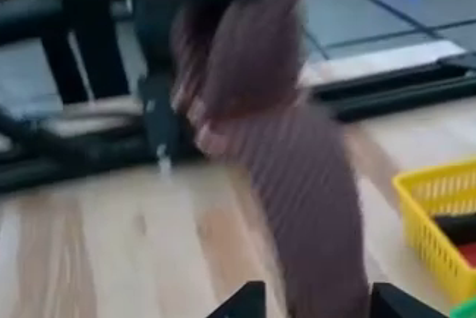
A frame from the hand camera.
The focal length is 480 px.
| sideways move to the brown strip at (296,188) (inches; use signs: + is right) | -0.2 |
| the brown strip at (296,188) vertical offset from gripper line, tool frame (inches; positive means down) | -1.1 |
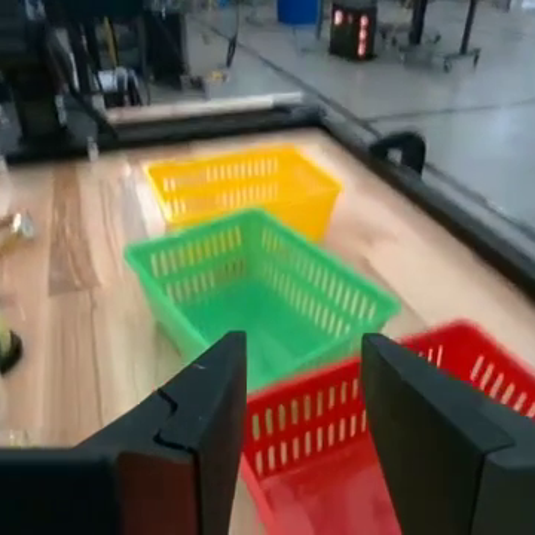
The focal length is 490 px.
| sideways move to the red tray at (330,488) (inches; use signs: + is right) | 1.0 |
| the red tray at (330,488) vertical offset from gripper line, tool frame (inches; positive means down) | 5.3 |
